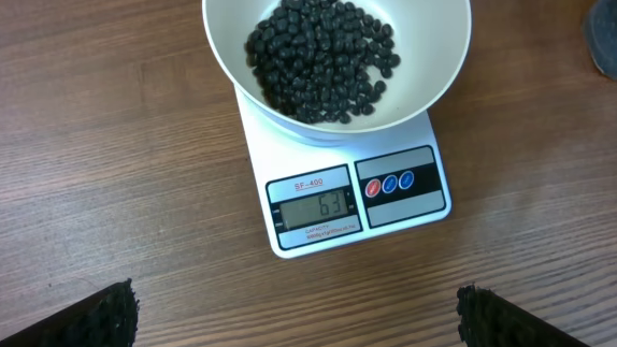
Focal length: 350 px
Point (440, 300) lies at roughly 28.8cm from the camera.
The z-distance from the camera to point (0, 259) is 26.8cm.
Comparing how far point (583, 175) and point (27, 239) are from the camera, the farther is point (583, 175).
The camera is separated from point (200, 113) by 30.3cm.
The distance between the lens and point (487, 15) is 34.5cm.
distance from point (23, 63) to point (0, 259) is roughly 16.6cm
